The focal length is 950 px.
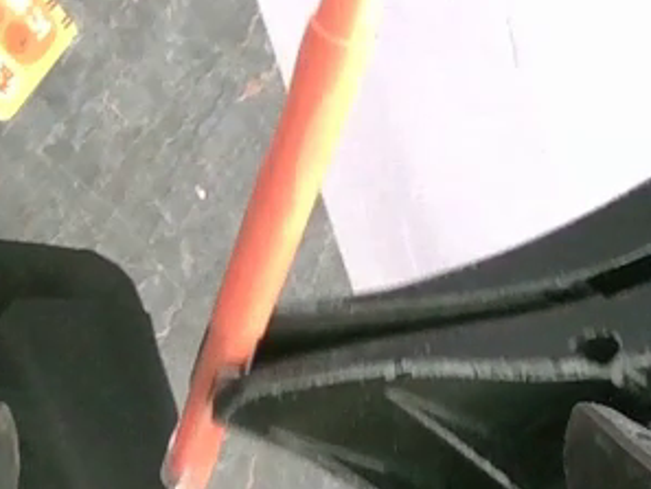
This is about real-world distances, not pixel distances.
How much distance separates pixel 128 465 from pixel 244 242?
0.18 metres

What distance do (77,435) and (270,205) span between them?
182 mm

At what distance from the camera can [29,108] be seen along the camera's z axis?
513mm

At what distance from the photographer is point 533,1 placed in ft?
2.25

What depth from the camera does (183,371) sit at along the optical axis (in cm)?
57.9

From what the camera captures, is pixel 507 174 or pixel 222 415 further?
pixel 507 174

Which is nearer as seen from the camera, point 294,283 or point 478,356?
point 478,356

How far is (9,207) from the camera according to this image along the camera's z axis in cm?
48.8

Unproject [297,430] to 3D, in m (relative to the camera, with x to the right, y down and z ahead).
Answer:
(-0.006, 0.041, 0.205)

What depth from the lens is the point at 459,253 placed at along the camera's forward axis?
760 millimetres

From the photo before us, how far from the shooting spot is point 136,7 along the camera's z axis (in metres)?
0.61

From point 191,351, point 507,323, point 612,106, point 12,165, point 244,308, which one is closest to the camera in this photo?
point 244,308

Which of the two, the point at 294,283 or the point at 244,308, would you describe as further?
the point at 294,283

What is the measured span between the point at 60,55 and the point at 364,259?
34.2cm

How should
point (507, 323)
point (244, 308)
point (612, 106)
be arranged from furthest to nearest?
point (612, 106), point (507, 323), point (244, 308)

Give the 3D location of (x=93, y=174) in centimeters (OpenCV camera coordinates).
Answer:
(-13.4, -4.0, 54.6)

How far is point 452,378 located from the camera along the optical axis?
0.20 m

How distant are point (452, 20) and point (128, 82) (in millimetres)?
258

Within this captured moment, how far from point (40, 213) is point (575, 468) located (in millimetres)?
412

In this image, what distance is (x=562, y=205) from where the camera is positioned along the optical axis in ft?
2.35

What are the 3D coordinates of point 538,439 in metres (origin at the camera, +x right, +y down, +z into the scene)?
(0.048, 0.045, 0.214)

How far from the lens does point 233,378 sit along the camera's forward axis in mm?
195

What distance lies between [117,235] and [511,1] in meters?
0.34
